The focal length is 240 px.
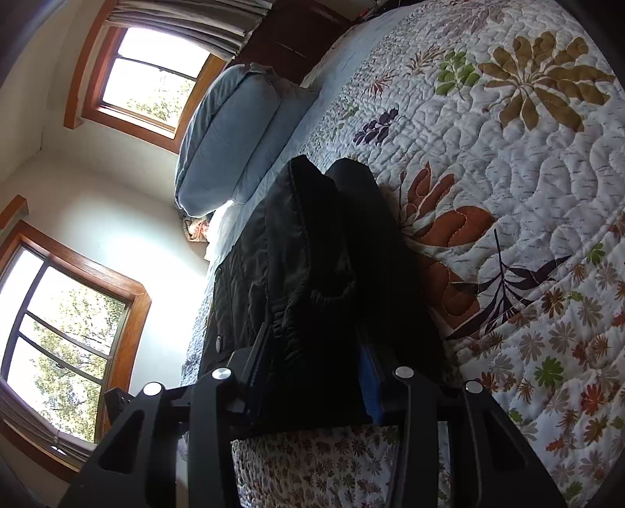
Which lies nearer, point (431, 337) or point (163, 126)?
point (431, 337)

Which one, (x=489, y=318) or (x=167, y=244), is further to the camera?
(x=167, y=244)

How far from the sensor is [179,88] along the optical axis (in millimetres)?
1428

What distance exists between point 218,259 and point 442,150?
45.35 inches

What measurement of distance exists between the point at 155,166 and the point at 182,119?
57.6 cm

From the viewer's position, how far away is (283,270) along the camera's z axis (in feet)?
0.446

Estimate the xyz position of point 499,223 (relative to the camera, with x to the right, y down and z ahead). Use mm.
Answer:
(104, -24, 102)

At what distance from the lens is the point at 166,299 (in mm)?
1646

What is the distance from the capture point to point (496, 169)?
0.108 meters

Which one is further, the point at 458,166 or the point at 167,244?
the point at 167,244

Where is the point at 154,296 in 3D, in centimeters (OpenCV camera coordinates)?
(-124.0, 23.4, 158.9)

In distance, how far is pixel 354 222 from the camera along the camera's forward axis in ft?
0.525

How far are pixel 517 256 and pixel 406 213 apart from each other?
10.1 cm

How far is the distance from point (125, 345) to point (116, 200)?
4.852 ft

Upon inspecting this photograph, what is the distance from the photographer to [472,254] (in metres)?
0.115

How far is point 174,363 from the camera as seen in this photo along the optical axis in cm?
141.0

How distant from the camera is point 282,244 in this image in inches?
5.61

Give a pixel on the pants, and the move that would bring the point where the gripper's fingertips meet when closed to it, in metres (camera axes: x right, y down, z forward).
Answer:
[313, 266], offset (-0.001, -0.036, -0.012)
